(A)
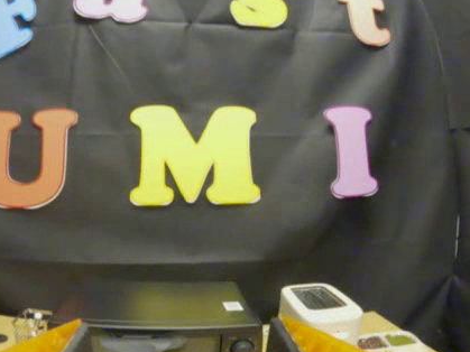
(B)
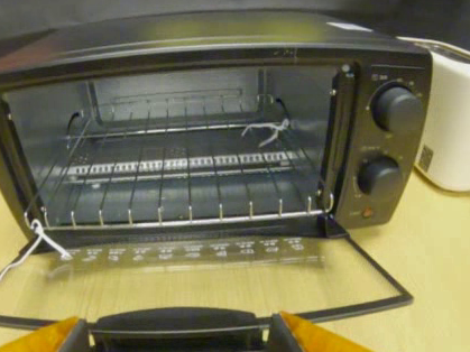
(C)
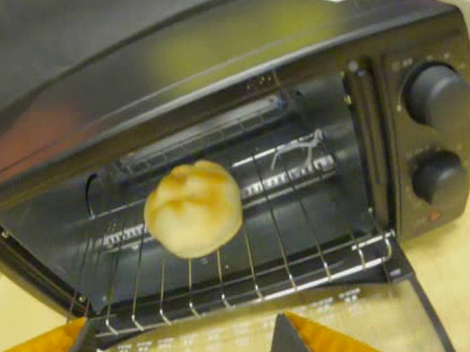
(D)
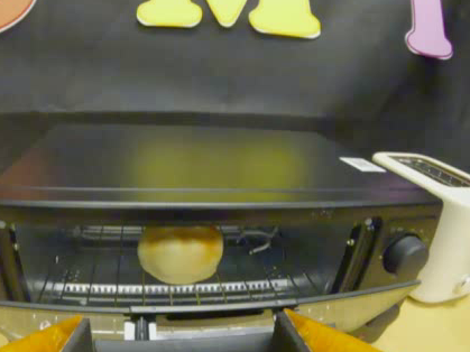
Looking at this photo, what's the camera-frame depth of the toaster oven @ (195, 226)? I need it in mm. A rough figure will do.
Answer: Around 211 mm
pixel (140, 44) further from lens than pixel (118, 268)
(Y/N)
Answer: Y
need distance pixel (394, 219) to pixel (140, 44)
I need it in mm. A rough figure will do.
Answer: Around 508 mm
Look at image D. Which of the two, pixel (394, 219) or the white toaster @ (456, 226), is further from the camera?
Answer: The white toaster @ (456, 226)
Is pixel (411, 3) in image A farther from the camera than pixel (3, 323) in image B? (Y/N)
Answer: Y
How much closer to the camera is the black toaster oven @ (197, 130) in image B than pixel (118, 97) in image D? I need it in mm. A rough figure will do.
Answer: 120 mm
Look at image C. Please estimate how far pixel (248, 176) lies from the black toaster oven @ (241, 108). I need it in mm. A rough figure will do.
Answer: Around 180 mm
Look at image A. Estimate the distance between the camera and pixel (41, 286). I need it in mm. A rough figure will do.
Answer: Around 822 mm
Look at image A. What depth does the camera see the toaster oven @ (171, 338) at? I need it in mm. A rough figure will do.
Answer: Around 486 mm
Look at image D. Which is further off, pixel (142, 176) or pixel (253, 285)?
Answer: Pixel (253, 285)
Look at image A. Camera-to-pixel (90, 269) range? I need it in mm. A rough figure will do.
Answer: Around 856 mm
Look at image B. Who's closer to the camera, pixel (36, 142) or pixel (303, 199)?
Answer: Pixel (36, 142)
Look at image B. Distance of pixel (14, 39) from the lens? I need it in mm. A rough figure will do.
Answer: Around 520 mm
